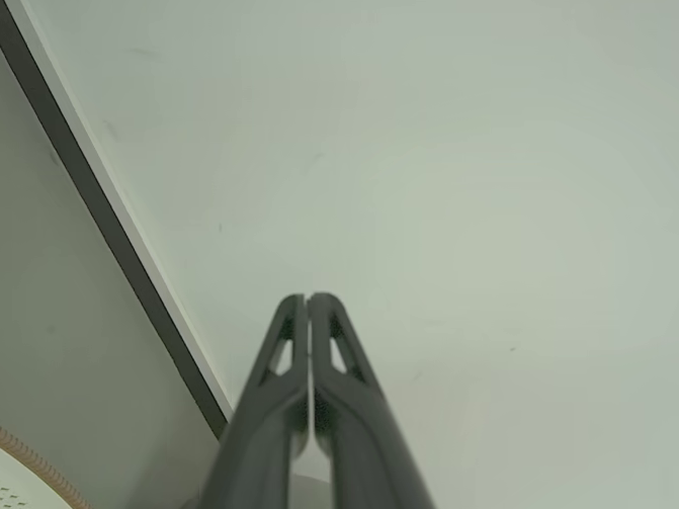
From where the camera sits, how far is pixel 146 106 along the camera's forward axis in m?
0.69

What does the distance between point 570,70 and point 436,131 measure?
0.17 m

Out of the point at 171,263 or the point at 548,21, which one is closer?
the point at 548,21

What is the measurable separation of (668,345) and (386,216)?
0.50m

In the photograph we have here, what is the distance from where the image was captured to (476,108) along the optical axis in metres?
0.67

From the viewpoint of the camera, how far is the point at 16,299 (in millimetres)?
587

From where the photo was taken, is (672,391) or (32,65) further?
(672,391)

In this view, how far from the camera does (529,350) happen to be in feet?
2.73

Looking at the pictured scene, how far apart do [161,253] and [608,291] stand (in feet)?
2.30

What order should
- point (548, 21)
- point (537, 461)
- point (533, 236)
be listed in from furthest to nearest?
point (537, 461) → point (533, 236) → point (548, 21)

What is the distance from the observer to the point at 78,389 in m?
0.65

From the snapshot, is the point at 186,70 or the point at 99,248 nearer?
the point at 186,70

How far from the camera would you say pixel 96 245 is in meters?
0.76

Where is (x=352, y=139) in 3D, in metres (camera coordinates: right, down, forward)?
(0.018, -0.159, 0.693)

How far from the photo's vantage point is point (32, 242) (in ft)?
2.08

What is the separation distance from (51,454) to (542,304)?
0.73m

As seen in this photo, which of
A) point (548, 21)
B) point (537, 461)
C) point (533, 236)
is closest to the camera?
point (548, 21)

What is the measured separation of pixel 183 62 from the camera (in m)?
0.66

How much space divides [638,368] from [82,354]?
87.0cm

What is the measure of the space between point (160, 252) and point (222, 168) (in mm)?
187

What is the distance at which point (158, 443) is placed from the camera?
0.80m

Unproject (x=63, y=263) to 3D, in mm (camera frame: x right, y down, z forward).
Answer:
(-396, 13, 680)

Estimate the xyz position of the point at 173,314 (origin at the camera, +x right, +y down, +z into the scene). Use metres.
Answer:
(-0.285, 0.103, 0.833)
